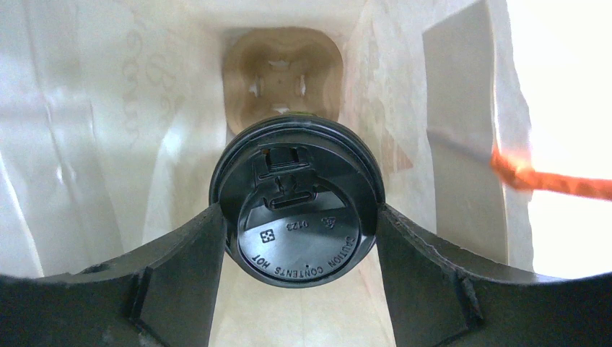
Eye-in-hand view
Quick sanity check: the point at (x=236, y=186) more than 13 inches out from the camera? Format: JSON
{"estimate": false}

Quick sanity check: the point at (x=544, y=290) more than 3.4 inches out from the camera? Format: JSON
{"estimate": false}

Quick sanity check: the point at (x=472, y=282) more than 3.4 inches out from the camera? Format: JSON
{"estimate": false}

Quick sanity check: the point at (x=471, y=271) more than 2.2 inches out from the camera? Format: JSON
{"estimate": true}

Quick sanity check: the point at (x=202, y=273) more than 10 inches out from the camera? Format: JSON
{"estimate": false}

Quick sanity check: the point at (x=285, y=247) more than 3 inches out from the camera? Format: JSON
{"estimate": true}

